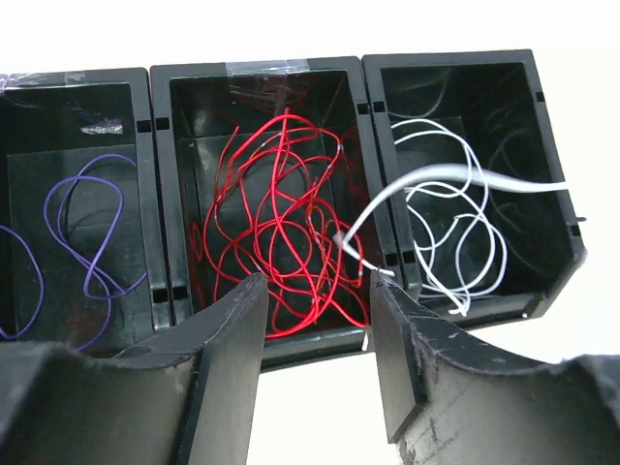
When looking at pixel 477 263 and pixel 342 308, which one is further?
pixel 477 263

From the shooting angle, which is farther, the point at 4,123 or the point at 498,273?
the point at 498,273

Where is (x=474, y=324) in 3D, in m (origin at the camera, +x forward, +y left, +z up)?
(0.256, -0.108, -0.062)

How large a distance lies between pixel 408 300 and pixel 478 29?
333 millimetres

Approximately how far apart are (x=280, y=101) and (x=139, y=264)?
0.475 feet

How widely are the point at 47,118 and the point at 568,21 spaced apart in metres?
0.446

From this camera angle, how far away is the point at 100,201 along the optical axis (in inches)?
10.21

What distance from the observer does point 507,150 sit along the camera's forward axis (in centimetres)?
26.9

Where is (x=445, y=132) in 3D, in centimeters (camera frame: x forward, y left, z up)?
(29.0, -10.0, 7.8)

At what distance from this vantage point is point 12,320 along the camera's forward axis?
0.232 m

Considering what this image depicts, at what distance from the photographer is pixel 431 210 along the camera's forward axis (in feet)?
0.974

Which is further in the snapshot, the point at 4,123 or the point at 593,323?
the point at 593,323

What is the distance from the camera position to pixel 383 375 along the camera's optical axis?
0.115 metres

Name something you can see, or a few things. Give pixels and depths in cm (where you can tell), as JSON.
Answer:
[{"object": "black tray", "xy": [171, 194], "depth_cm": 19.3}, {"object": "white coil", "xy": [455, 243], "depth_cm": 29.5}, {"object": "purple wire", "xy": [118, 215]}]

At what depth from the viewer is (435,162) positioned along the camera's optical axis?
305 mm

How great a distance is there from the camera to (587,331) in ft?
1.012

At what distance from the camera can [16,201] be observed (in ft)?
0.816

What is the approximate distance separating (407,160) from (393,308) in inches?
8.64
